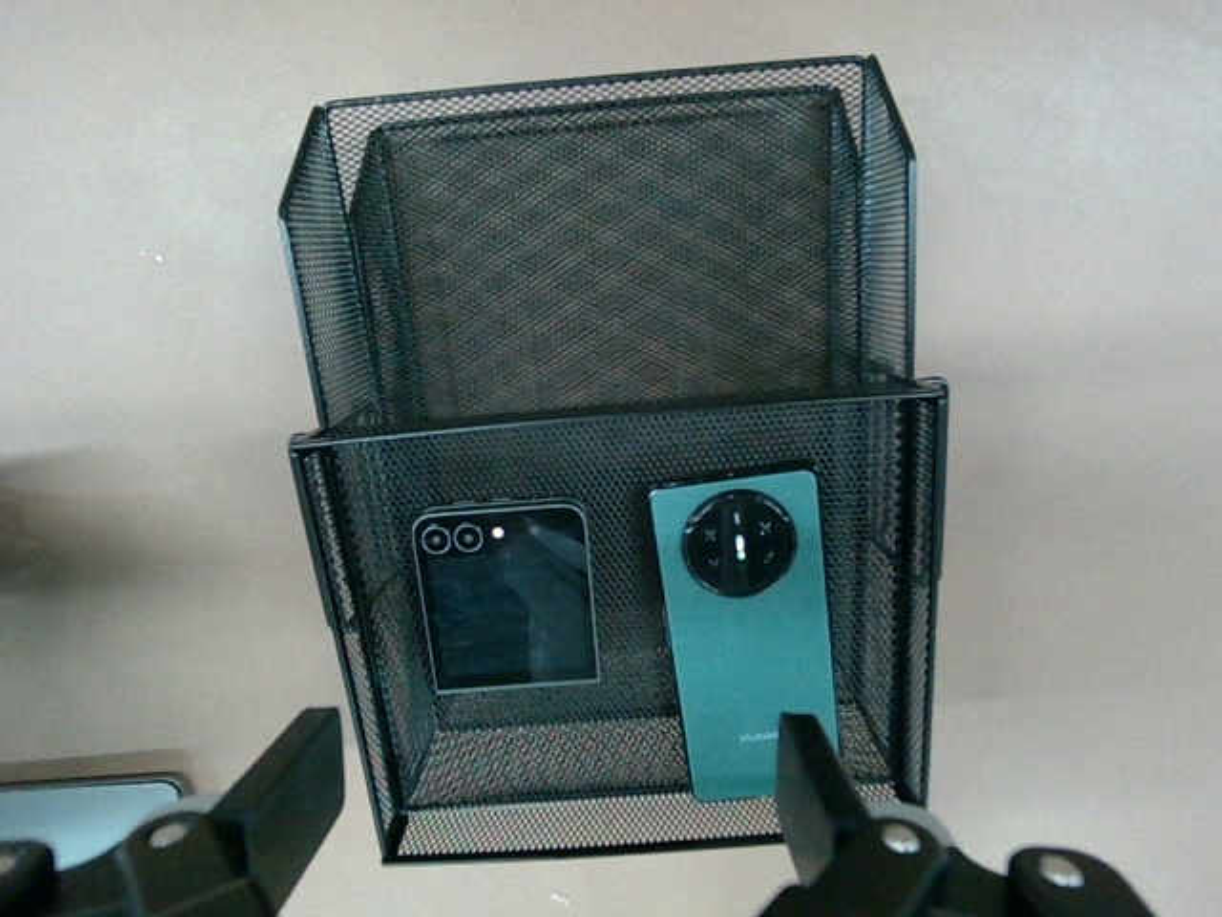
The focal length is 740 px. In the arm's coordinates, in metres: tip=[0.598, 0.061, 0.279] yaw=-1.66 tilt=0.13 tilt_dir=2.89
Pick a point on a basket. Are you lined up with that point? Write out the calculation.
Basket: pixel (611, 230)
Going straight down, the gripper lands at: (593, 519)
Offset right in the picture ≈ 0.006 m
Offset up in the picture ≈ 0.123 m
Picture right, in the arm's axes = (cos(yaw), sin(yaw)) = (cos(-1.66), sin(-1.66)) = (-0.089, -0.996)
Picture up, in the arm's axes = (-sin(yaw), cos(yaw)) = (0.996, -0.089)
Move = offset right * picture right + offset up * picture up = 0.006 * (-0.089, -0.996) + 0.123 * (0.996, -0.089) = (0.122, -0.017) m
Goal = tip + move = (0.598, 0.061) + (0.122, -0.017) = (0.720, 0.044) m
Distance to move = sqrt(0.122^2 + (-0.017)^2) = 0.123 m
Lined up (within 0.02 m)? 0.123 >= 0.02, so no
